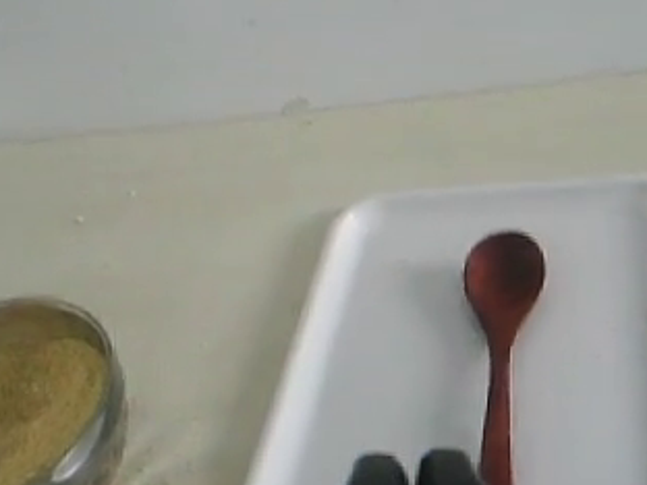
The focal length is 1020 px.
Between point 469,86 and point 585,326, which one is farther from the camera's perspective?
point 469,86

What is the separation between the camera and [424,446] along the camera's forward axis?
0.448 m

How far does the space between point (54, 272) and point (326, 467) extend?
0.809 feet

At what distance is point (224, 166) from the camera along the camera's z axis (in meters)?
0.668

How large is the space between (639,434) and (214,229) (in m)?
0.291

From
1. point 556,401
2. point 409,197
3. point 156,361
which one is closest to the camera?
point 556,401

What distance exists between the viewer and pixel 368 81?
2.226 ft

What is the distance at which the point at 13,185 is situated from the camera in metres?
0.716

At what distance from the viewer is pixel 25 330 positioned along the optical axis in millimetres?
501

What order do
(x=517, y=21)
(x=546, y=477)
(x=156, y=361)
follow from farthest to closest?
(x=517, y=21)
(x=156, y=361)
(x=546, y=477)

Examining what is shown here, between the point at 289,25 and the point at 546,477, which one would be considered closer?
the point at 546,477

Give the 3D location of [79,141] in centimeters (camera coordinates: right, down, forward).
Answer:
(-17.0, -7.0, 73.9)

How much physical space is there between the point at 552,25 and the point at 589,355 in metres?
0.249

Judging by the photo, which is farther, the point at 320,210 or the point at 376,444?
the point at 320,210

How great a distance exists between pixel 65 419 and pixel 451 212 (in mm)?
235

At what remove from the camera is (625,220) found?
1.729ft

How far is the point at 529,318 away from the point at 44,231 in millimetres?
327

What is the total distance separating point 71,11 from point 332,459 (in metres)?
0.370

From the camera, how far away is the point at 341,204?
603 millimetres

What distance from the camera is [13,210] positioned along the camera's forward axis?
0.689 metres

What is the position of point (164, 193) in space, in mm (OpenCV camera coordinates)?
(-100, -31, 659)

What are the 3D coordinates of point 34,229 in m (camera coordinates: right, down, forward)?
(-0.181, -0.008, 0.665)

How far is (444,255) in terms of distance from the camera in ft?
1.778
